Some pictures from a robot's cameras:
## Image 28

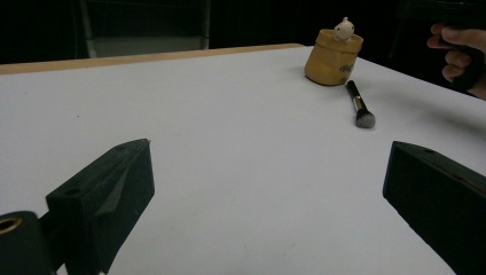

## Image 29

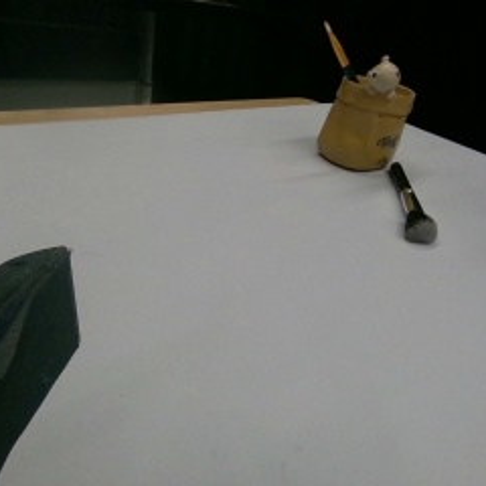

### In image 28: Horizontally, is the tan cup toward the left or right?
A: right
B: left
A

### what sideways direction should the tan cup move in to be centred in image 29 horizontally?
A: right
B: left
B

